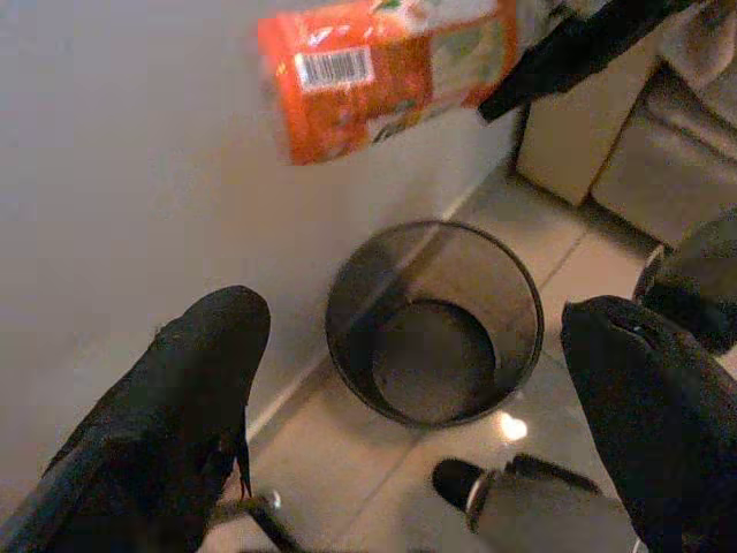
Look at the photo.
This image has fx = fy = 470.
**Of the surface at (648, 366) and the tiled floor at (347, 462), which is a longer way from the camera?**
The tiled floor at (347, 462)

